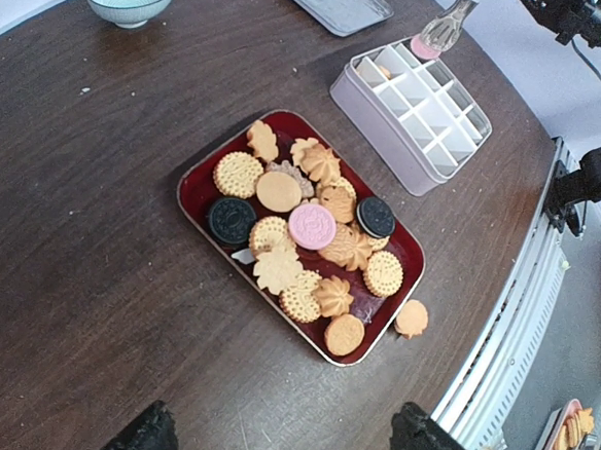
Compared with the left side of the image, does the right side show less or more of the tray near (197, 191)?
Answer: less
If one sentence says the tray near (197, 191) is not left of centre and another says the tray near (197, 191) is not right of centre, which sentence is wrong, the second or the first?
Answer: the first
